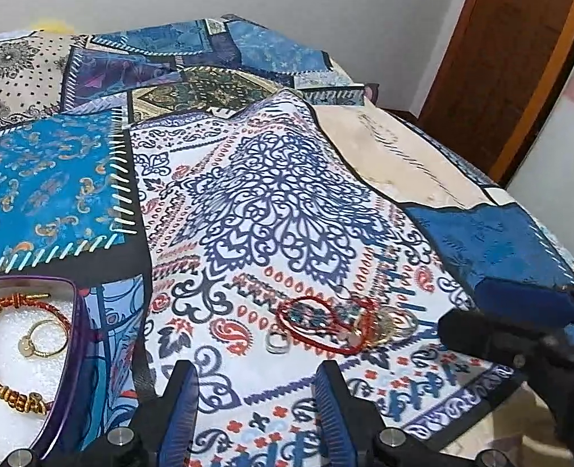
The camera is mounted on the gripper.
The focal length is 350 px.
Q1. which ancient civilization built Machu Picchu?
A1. the Inca

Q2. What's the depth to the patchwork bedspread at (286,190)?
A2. 19.4 cm

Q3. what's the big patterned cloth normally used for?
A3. covering a bed

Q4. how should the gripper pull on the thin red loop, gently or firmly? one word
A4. Gently

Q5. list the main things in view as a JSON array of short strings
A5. ["patchwork bedspread", "red bracelet", "small ring", "pile of jewelry", "purple-rimmed container", "gripper fingers", "brown door", "wall"]

